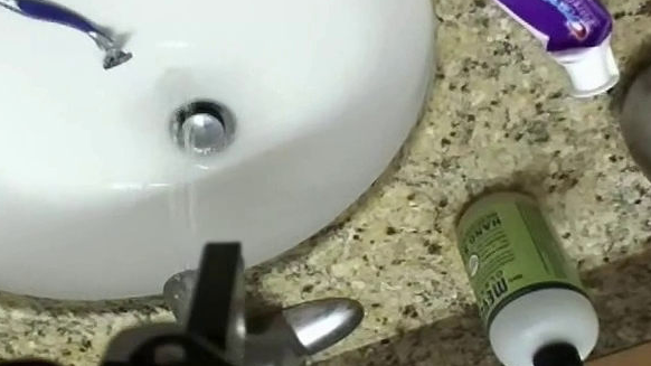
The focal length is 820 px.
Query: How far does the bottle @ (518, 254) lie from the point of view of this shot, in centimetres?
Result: 53.3 centimetres
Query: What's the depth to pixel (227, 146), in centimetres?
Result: 59.5 centimetres
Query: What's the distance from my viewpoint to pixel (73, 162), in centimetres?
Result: 60.6 centimetres
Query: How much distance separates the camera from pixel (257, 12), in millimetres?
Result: 520 millimetres
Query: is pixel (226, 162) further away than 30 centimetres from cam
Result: yes
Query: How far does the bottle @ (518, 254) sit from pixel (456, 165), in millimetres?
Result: 80 millimetres
